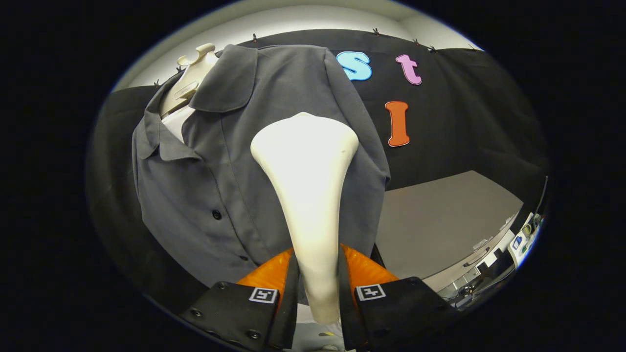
Prompt: I need the actual distance from the point at <390, 131> to the point at <350, 89>, not the on-screen one.
Response: Approximately 0.85 m

Prompt: Looking at this photo, is the point at <200, 174> or the point at <398, 115> farther from where the picture was taken?
Response: The point at <398, 115>

Prompt: Check: the dark grey collared button-up shirt at <205, 195> nearer than 0.43 m to camera? True or false?
Response: True

